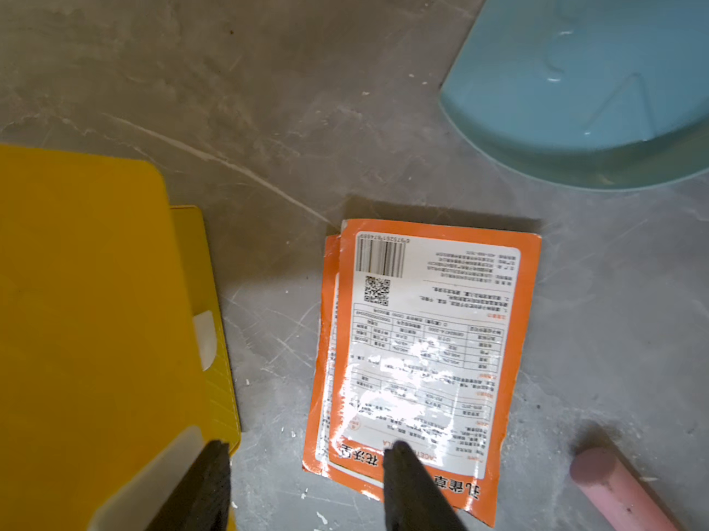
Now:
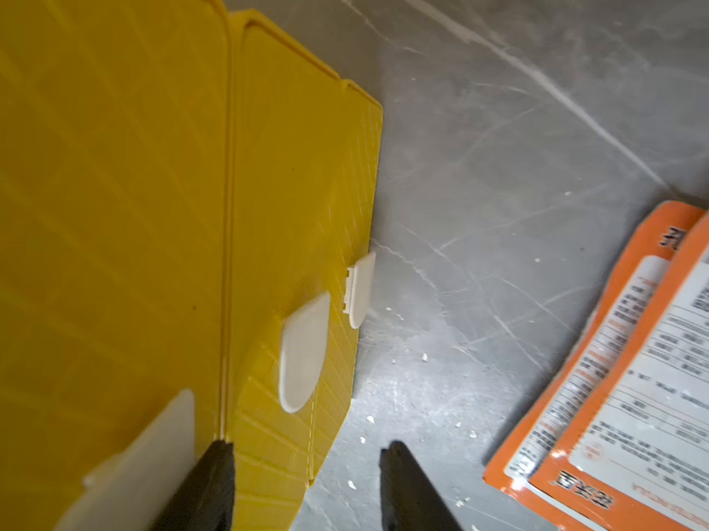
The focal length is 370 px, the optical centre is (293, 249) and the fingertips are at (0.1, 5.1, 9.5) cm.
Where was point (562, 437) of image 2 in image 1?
[334, 417]
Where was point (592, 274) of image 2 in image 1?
[317, 293]
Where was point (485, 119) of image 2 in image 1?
[230, 206]
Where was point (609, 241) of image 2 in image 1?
[319, 268]
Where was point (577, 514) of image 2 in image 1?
[365, 477]
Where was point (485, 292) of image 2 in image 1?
[266, 322]
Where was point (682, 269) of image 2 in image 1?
[349, 277]
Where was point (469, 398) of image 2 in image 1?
[282, 406]
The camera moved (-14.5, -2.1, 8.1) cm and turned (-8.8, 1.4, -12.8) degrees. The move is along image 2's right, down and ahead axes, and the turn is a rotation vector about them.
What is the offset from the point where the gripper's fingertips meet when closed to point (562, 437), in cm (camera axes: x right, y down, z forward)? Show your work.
In image 1: (334, 417)
Lens distortion: small
Corrected for the turn = (334, 417) rotated by (8.8, -1.4, 12.8) degrees = (293, 356)
Shift in x = 293 - 562 = -269 px
Pixels from centre = 293 - 293 = 0 px
Depth = (focal length * move right - pixels from centre * move ahead) / shift = (370 * (-14.5) - 0 * 8.1) / (-269) = (-5365 - 0) / (-269) = -5365 / (-269) = 19.9 cm
Right of the camera ~ 14.5 cm
Down from the camera ~ 9.4 cm
Offset = (right, down, depth) - fingertips = (14.5, 9.4, 19.9) - (0.1, 5.1, 9.5) = (14.4, 4.3, 10.4) cm
Between the fingers? no
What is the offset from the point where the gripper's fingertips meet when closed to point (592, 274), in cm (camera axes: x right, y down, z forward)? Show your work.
In image 1: (317, 293)
Lens distortion: small
Corrected for the turn = (317, 293) rotated by (8.8, -1.4, 12.8) degrees = (304, 240)
Shift in x = 304 - 592 = -288 px
Pixels from centre = 304 - 293 = 11 px
Depth = (focal length * move right - pixels from centre * move ahead) / shift = (370 * (-14.5) - 11 * 8.1) / (-288) = (-5365 - 89.1) / (-288) = -5454.1 / (-288) = 18.9 cm
Right of the camera = (x - centre x) * depth / focal length = (592 - 293) * 18.9 / 370 = 15.3 cm
Down from the camera = (y - centre y) * depth / focal length = (274 - 249) * 18.9 / 370 = 1.3 cm
Offset = (right, down, depth) - fingertips = (15.3, 1.3, 18.9) - (0.1, 5.1, 9.5) = (15.2, -3.8, 9.4) cm
Between the fingers? no
